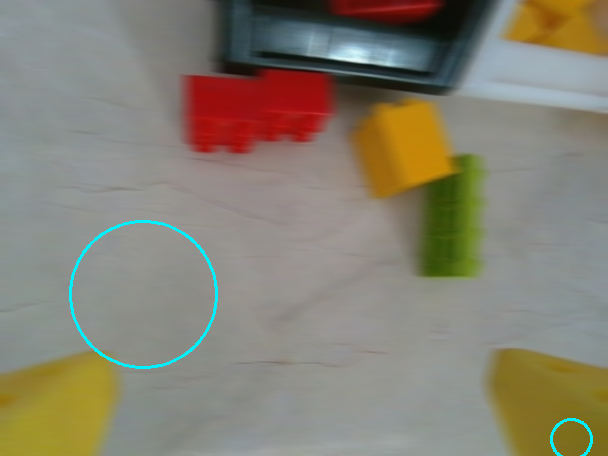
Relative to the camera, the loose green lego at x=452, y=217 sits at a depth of 19.0 centimeters.
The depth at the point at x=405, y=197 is 21.0 centimeters.
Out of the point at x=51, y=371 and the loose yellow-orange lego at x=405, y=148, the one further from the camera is the loose yellow-orange lego at x=405, y=148.
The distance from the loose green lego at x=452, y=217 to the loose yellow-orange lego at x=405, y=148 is 4.4 centimeters.
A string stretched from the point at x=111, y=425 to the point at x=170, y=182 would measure 10.8 centimeters.
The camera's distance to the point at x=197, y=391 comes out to 16.7 centimeters.
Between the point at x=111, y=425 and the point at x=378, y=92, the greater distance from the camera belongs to the point at x=378, y=92.
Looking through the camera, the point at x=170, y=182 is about 17.6 centimeters away.
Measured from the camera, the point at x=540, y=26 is 20.9 centimeters away.
